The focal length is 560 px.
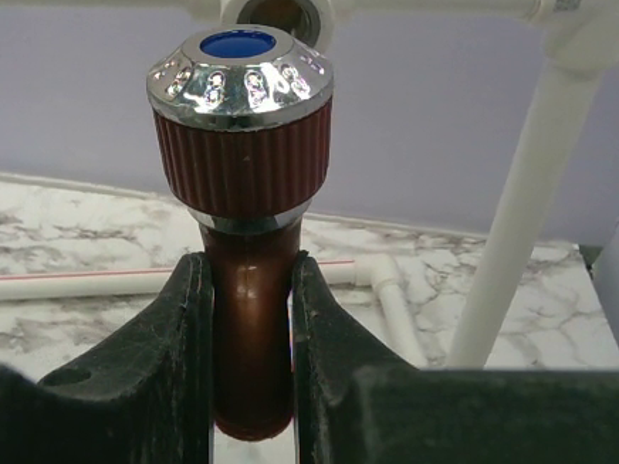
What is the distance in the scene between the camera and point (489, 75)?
0.575 metres

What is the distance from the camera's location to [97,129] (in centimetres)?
66.8

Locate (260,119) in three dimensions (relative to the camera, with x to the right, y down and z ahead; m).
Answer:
(-0.009, -0.020, 0.098)

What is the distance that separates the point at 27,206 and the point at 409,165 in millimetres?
471

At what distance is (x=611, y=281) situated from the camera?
26.53 inches

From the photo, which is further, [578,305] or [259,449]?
[578,305]

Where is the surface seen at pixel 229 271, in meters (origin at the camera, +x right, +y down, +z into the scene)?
(-0.018, 0.009, 0.124)

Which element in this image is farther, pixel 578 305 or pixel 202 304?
pixel 578 305

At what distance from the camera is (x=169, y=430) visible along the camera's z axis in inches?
3.38

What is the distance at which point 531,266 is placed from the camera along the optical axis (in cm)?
66.2

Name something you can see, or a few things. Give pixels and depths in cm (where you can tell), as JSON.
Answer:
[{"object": "copper-coloured water faucet", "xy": [246, 338]}, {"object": "open tee socket", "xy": [280, 12], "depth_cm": 18.0}]

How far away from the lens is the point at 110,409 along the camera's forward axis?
0.187 ft

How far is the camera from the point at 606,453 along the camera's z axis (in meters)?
0.033

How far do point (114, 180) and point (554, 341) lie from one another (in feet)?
1.805

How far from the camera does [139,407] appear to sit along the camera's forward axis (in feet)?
0.224

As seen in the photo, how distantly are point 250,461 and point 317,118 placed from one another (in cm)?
41.0

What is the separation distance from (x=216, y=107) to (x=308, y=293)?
0.042 metres

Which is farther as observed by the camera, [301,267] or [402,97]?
[402,97]
